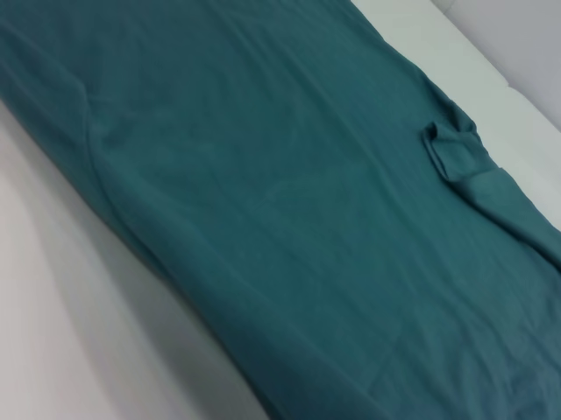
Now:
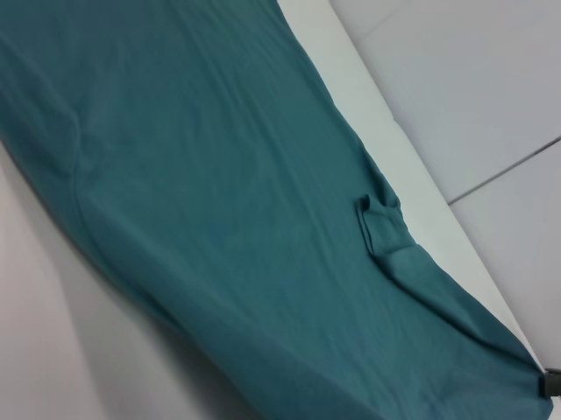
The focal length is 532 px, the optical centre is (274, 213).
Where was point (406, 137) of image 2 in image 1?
[528, 102]
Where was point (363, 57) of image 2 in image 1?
[458, 25]
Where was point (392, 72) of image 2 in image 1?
[495, 33]
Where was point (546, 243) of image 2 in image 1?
out of view
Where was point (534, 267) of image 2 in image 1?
out of view
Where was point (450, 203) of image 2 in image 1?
out of view
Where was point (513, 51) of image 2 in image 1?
out of view
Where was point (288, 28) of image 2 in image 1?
[374, 27]
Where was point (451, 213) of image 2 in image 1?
out of view
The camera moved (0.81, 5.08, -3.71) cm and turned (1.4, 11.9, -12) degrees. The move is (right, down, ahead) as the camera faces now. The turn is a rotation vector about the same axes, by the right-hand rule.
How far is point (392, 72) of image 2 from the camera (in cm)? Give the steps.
Match in image 1: (495, 33)
Lens distortion: small
With the camera's turn undone = (495, 33) rotated by (-1.4, -11.9, 12) degrees = (402, 94)
Shift in y = 94 - 72 = 22 px
Pixels from centre = 94 - 213 = -119 px
Depth = (focal length × move down - pixels from centre × move ahead) / shift = (532 × 5.08 - (-119) × (-3.71)) / 22 = (2702.56 - 441.49) / 22 = 2261.07 / 22 = 102.8 cm
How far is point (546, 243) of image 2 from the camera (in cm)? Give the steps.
Match in image 1: out of view, so can't triangulate
Depth by eye ≈ 87.2 cm
